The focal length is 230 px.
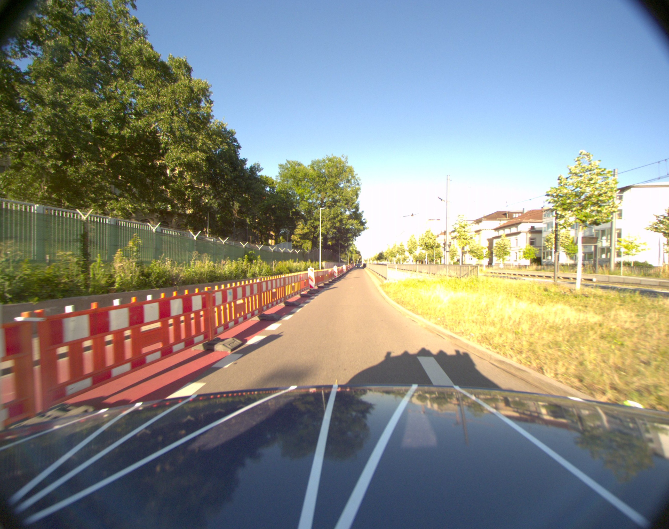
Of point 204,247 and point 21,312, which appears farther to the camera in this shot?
point 204,247

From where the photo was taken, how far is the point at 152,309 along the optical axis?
23.9ft

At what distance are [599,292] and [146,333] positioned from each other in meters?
14.8

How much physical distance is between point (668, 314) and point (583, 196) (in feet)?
14.2

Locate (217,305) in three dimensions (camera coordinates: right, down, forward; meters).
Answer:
(-2.33, 0.76, 4.64)

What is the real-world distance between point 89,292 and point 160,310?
1836 mm

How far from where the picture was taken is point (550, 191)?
928cm

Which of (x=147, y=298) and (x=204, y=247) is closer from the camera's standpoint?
(x=147, y=298)

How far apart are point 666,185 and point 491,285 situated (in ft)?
157

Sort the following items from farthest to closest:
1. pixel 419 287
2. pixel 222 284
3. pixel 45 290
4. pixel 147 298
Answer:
pixel 419 287 > pixel 222 284 > pixel 147 298 > pixel 45 290

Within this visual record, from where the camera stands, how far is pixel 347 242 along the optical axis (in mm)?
51946

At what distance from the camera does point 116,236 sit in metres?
9.17

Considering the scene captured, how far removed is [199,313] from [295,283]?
19.7 feet

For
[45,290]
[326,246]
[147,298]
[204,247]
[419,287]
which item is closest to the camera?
[45,290]

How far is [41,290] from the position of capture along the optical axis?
533cm

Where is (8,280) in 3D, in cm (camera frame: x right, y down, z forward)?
(-740, 29, 531)

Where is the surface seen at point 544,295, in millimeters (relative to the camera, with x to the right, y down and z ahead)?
(7809, 1045, 8779)

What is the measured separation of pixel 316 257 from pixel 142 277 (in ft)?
100

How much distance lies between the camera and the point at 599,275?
61.9 feet

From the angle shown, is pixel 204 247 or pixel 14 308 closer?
pixel 14 308

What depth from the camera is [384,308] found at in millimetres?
8709

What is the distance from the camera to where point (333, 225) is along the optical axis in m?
42.3

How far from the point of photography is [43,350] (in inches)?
90.6
